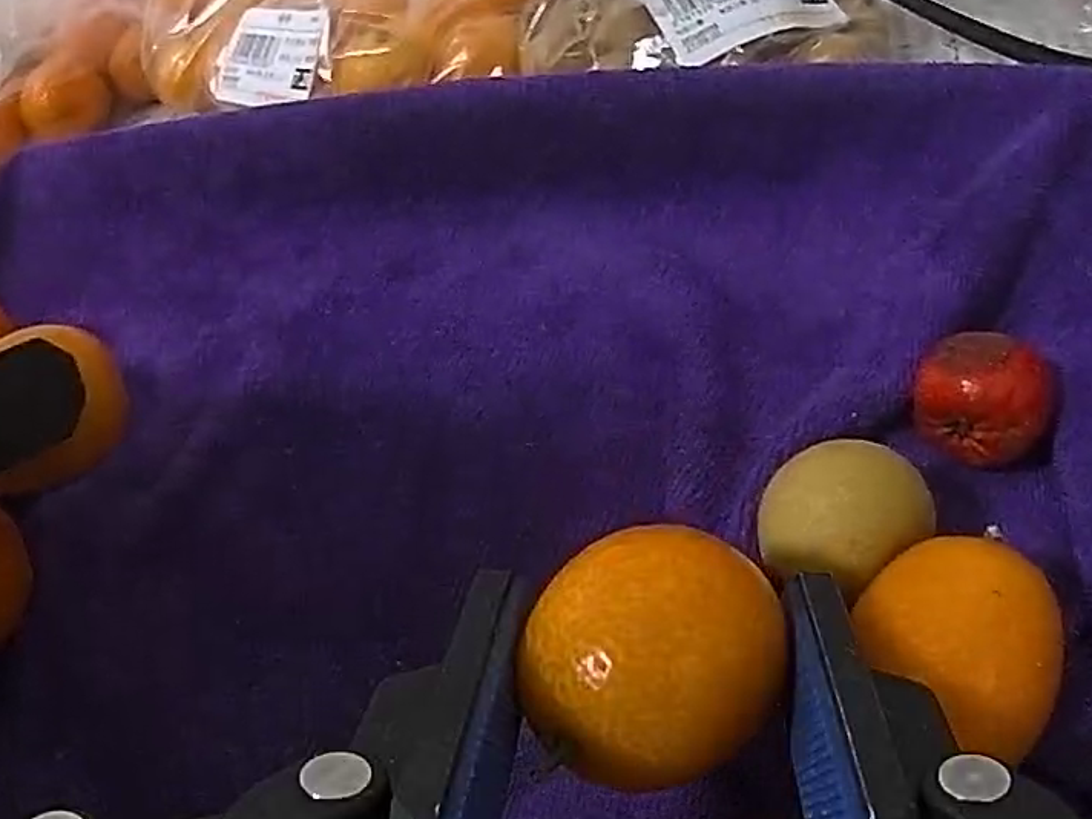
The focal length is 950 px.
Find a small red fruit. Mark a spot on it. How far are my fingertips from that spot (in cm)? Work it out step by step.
Where the fingertips would meet: pixel (662, 620), depth ≈ 12.9 cm
Small red fruit: pixel (982, 397), depth ≈ 15.2 cm
Ahead = object depth - fingertip depth = 15.2 - 12.9 = 2.3 cm
Right of the fingertips ≈ 5.4 cm
Down from the fingertips ≈ -3.0 cm
Distance = sqrt(ahead^2 + right^2 + down^2) = sqrt(2.3^2 + 5.4^2 + (-3.0)^2) = 6.6 cm
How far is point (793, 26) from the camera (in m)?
0.249
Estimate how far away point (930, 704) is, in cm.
9.0
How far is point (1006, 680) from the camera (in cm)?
10.9
